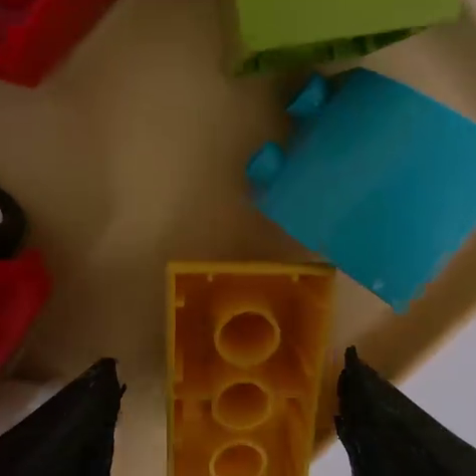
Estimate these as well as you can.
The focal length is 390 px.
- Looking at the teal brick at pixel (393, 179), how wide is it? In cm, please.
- Roughly 4.2cm.
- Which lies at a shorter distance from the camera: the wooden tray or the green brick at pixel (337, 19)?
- The green brick.
